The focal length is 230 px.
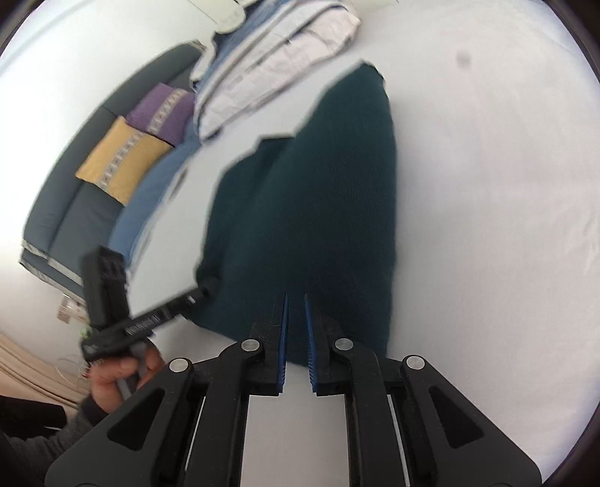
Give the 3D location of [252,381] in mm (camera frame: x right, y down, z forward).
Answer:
(-15, 45, 68)

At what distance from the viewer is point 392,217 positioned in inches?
6.16

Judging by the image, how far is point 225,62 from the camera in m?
0.637

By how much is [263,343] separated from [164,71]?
7.041 feet

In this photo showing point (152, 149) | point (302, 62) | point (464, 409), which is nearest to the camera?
point (464, 409)

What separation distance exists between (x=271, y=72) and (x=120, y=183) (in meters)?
1.062

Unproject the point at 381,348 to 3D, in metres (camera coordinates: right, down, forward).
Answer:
(0.050, 0.061, 0.125)

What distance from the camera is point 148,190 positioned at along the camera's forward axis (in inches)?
35.85

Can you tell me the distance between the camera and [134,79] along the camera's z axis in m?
1.103

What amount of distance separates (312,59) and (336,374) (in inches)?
30.56

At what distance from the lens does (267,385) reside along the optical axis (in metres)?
0.068

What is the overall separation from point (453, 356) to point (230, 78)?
3.141 ft

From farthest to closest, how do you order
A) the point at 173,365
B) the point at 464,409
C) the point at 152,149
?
the point at 152,149 > the point at 173,365 > the point at 464,409

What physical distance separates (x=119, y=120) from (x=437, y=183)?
1.789 m

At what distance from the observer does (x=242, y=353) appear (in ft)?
0.251

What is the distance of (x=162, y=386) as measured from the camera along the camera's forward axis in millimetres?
56

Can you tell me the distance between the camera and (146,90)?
46.74 inches

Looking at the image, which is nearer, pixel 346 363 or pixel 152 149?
pixel 346 363

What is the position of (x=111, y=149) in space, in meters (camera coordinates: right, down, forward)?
(-1.146, -0.609, 1.007)

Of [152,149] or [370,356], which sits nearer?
[370,356]

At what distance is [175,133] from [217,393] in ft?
5.126

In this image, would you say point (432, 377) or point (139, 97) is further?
point (139, 97)

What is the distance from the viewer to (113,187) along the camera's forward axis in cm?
102.4
